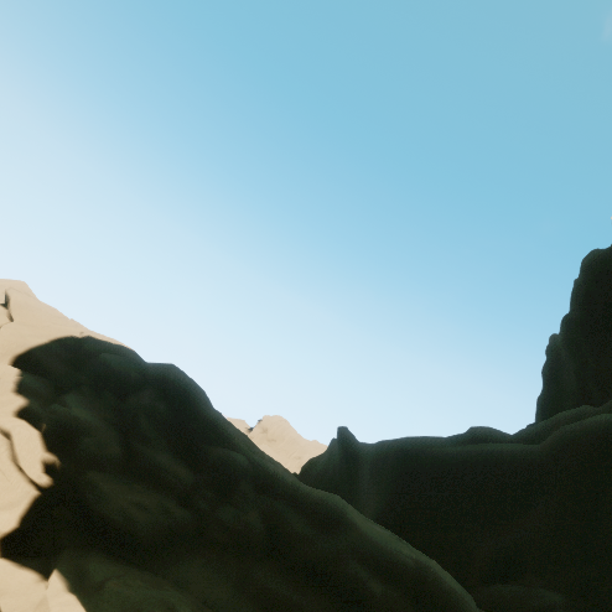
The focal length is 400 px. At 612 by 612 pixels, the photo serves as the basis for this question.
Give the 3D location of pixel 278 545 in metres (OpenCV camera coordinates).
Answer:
(-0.59, 5.43, 9.53)

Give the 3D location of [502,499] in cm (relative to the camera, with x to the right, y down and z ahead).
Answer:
(698, 679, 1407)

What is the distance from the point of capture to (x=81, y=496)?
778cm

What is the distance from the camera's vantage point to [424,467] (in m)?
16.4

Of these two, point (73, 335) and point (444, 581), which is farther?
point (73, 335)

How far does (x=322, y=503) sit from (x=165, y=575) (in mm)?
4217

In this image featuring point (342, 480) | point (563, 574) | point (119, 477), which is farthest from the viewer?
point (342, 480)

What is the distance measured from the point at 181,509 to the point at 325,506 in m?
3.63

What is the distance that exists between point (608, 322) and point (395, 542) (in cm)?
1879

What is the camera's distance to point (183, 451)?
1067 centimetres

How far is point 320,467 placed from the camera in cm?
2908

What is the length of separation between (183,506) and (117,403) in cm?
305

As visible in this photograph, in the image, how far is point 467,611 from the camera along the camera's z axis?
853 cm

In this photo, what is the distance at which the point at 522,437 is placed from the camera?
1716 cm

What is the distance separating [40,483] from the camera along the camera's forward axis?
25.6 ft

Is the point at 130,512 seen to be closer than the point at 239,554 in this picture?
Yes

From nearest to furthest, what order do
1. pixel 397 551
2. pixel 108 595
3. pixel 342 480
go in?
pixel 108 595 → pixel 397 551 → pixel 342 480

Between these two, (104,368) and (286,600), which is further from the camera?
(104,368)

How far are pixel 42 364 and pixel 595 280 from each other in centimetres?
2795

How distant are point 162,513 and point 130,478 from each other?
994 mm

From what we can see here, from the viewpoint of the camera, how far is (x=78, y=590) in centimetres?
606

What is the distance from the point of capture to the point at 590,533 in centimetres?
1131

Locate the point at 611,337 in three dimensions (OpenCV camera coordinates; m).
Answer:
(16.58, 1.67, 20.58)
